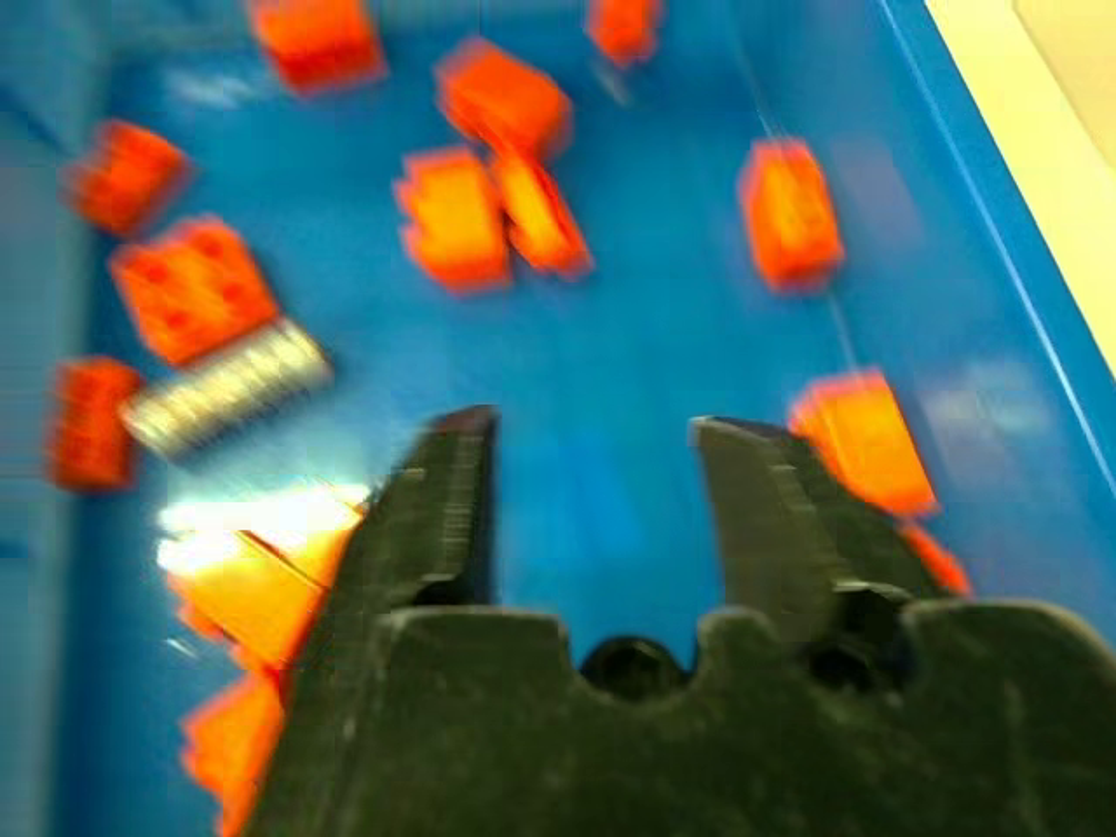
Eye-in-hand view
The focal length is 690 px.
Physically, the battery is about fifty-four millimetres in length.
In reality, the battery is twenty millimetres wide.
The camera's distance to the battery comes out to one hundred eighty millimetres.
